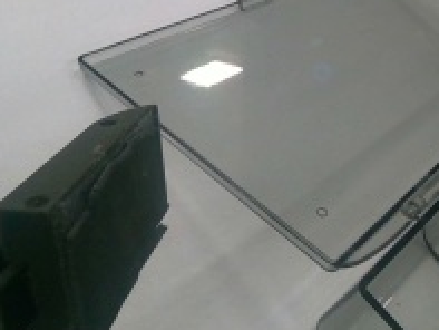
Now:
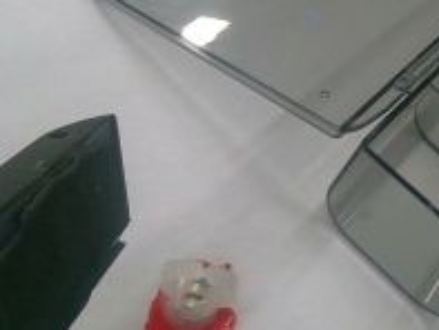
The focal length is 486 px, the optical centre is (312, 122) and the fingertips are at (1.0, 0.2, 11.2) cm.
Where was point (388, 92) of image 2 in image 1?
[394, 218]
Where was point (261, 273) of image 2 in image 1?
out of view
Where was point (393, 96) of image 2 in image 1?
[399, 224]
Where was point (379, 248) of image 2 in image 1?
out of view
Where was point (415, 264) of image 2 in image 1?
out of view
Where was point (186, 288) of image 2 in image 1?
out of view
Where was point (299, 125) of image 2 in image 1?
[290, 245]
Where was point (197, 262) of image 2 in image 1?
out of view
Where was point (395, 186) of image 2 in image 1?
out of view
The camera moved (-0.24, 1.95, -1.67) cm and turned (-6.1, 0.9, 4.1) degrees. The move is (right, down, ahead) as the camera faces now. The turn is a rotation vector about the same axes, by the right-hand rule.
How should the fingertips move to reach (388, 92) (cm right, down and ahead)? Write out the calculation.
Same point in image 1: (394, 218)
Lens distortion: small
Corrected for the turn = (394, 218) rotated by (6.1, -0.9, -4.1) degrees = (390, 159)
Disparity in y = 159 - 92 = 67 px
Pixels from centre = 159 - 122 = 37 px
Depth = (focal length · move down - pixels from centre · move ahead) / disparity = (486 · 1.95 - 37 · (-1.67)) / 67 = (947.7 - (-61.79)) / 67 = 1009.49 / 67 = 15.1 cm
Right of the camera = (x - centre x) · depth / focal length = (388 - 312) · 15.1 / 486 = 2.4 cm
Down from the camera = (y - centre y) · depth / focal length = (92 - 122) · 15.1 / 486 = -0.9 cm
From the fingertips = (right, down, depth) - fingertips = (2.4, -0.9, 15.1) - (1.0, 0.2, 11.2) = (1.4, -1.1, 3.9) cm
Between the fingers? no
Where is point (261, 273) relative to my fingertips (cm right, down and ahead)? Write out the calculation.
Same point in image 1: out of view, so can't triangulate
Estimated depth ≈ 15.3 cm
Right of the camera = (x - centre x) · depth / focal length = (261 - 312) · 15.3 / 486 = -1.6 cm
Down from the camera = (y - centre y) · depth / focal length = (273 - 122) · 15.3 / 486 = 4.8 cm
From the fingertips = (right, down, depth) - fingertips = (-1.6, 4.8, 15.3) - (1.0, 0.2, 11.2) = (-2.6, 4.6, 4.1) cm
Between the fingers? no
